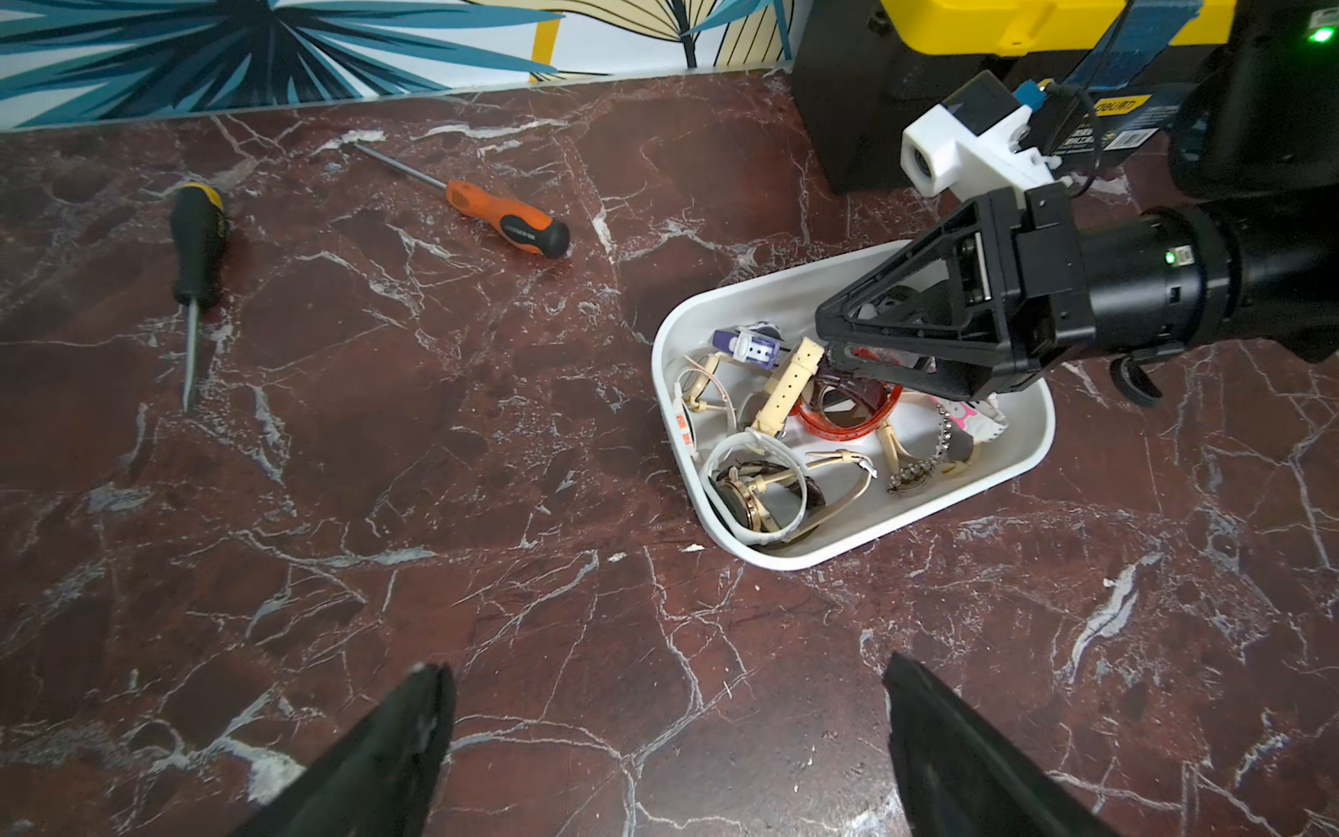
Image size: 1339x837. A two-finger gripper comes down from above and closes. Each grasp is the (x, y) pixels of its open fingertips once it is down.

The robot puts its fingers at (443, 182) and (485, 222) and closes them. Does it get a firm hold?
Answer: No

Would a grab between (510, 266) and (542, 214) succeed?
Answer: Yes

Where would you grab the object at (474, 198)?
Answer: [[433, 215], [493, 189]]

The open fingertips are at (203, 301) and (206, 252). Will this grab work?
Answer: No

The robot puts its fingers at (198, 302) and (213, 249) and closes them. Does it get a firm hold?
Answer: No

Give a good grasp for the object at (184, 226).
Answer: [[172, 278], [236, 274]]

